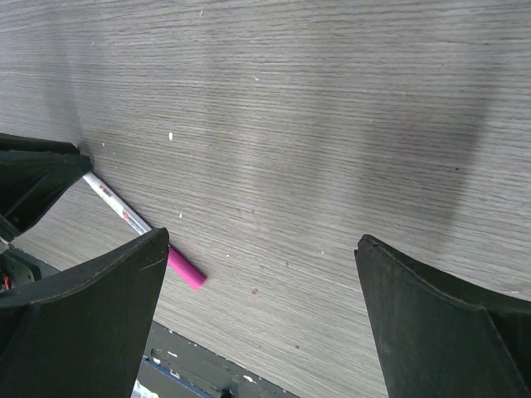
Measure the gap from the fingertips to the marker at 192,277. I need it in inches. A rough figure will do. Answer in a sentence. Measured at the fingertips, my distance to the marker at 192,277 is 5 inches.
